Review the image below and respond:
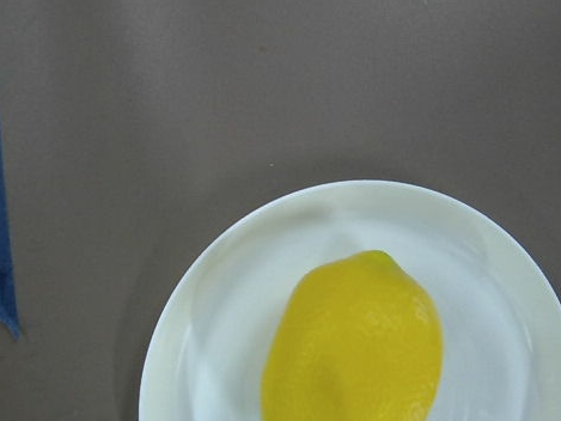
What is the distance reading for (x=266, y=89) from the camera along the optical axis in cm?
23.8

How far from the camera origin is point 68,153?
227 mm

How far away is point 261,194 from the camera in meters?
0.235

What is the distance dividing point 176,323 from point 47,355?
0.176ft

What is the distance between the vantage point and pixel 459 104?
0.247 m

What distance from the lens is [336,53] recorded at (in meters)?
0.242

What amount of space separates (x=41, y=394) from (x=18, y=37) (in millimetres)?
145

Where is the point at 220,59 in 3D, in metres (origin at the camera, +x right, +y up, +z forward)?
(-0.025, 0.063, 0.237)

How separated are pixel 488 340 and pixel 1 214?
0.209 metres

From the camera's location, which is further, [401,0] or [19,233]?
[401,0]

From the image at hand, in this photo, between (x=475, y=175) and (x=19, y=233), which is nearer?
(x=19, y=233)

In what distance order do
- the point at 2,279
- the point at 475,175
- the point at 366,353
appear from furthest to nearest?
the point at 475,175 > the point at 2,279 > the point at 366,353

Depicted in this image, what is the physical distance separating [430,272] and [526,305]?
0.145 feet

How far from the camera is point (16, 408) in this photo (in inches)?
8.55

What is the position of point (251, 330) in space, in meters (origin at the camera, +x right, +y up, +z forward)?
(-0.012, -0.050, 0.230)

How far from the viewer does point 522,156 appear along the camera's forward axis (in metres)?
0.248

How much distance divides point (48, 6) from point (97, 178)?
7.4 centimetres

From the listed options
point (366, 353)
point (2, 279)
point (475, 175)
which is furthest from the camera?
point (475, 175)

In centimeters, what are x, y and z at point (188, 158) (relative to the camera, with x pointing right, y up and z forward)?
(-3.8, 2.2, 23.3)

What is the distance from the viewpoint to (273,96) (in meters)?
0.238

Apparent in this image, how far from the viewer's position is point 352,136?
240mm

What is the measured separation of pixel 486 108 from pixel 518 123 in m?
0.016

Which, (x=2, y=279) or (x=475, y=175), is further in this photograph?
(x=475, y=175)
